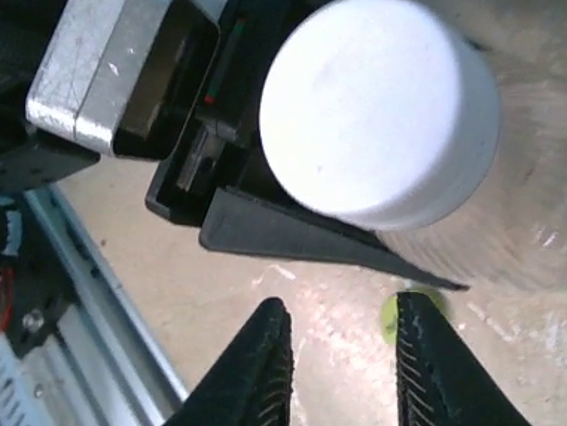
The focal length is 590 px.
Query: The white cap at (380, 115): how wide?
Result: 43 mm
Query: In this picture, how far from the camera is the white cap at (380, 115)?
Result: 97 mm
